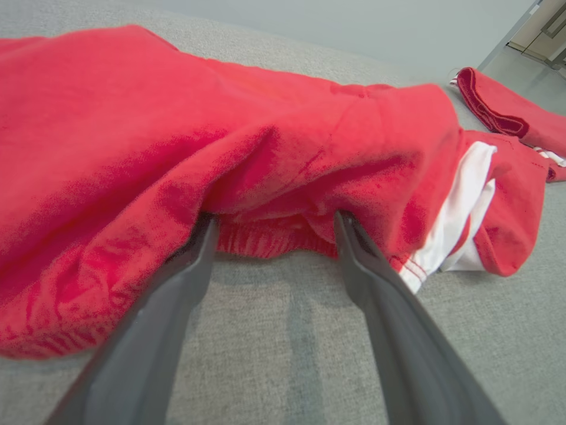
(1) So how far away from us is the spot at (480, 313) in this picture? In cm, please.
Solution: around 16.0 cm
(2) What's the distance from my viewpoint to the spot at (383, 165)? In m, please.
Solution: around 0.089 m
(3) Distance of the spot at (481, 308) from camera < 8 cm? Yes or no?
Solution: no
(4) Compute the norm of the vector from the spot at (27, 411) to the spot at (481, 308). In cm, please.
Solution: around 20.2 cm
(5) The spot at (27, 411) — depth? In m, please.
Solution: around 0.075 m
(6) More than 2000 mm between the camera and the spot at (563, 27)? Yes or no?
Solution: yes
